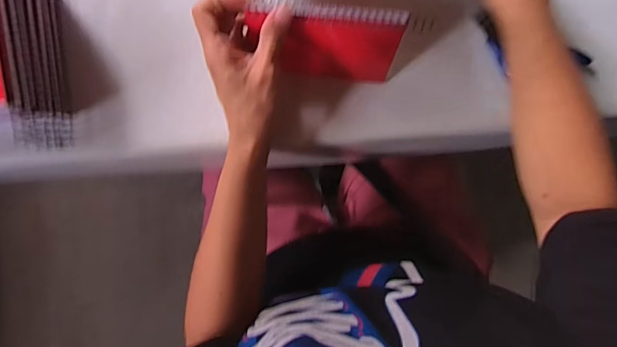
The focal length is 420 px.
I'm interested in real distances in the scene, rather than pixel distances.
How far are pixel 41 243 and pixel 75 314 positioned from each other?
0.224 meters

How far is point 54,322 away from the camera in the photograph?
118.3 cm

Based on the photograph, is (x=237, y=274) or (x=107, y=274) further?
(x=107, y=274)

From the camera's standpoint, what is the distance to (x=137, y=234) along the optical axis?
4.056 ft

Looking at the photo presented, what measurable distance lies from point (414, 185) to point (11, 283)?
1153 millimetres

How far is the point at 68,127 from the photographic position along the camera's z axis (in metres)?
0.390

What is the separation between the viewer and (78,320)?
3.948 feet

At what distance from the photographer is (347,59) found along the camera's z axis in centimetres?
37.3

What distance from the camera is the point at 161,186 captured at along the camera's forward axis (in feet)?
4.067

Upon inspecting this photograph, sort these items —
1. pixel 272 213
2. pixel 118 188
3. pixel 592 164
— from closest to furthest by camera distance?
pixel 592 164
pixel 272 213
pixel 118 188

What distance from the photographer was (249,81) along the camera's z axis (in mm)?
331

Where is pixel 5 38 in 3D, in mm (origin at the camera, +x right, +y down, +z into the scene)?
(-229, -102, 316)

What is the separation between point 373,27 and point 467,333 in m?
0.309

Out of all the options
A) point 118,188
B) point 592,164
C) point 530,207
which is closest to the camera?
point 592,164

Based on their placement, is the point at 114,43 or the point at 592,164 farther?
the point at 114,43

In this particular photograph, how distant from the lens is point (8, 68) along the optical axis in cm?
31.2

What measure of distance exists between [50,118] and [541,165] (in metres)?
0.424

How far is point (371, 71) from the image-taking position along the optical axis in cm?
38.9

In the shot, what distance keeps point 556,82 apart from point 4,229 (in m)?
1.301

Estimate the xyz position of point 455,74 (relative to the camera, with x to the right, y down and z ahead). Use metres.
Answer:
(0.150, -0.102, 0.421)

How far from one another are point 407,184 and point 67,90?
0.398m

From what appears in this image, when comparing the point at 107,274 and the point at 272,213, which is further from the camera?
the point at 107,274

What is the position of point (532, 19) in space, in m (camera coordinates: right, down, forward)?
(0.173, -0.119, 0.318)
